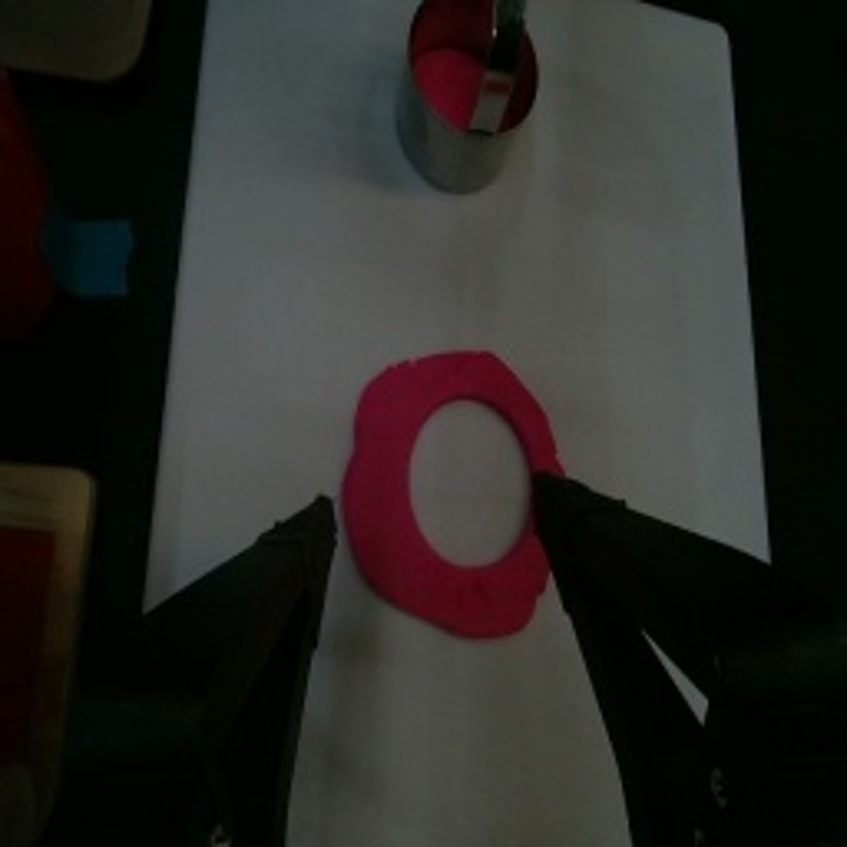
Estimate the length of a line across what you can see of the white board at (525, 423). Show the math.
Actual size ≈ 30.5 cm
Endpoints: (163, 423), (759, 423)
Size in pixels = 759 − 163 = 596 px
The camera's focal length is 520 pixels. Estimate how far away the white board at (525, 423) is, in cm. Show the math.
Distance from the camera = focal length × actual size / size in pixels = 520 × 30.5 / 596 = 26.6 cm
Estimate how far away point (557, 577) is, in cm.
13.4
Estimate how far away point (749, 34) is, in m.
0.34
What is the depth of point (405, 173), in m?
0.26
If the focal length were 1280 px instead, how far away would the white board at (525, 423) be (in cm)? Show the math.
Distance from the camera = focal length × actual size / size in pixels = 1280 × 30.5 / 596 = 65.5 cm
